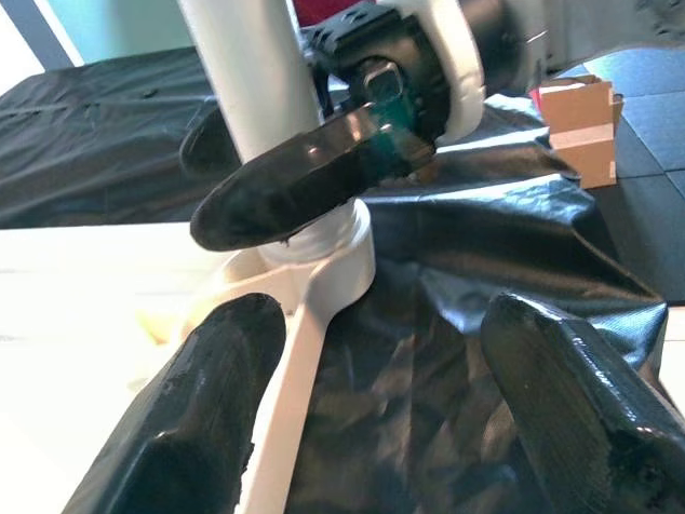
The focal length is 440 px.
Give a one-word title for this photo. Assembly
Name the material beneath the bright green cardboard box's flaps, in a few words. The box is brown cardboard, not green.
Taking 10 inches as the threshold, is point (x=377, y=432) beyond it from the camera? no
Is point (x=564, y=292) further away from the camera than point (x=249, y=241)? yes
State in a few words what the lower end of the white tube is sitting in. A white ring-shaped socket
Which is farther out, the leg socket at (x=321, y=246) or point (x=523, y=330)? the leg socket at (x=321, y=246)
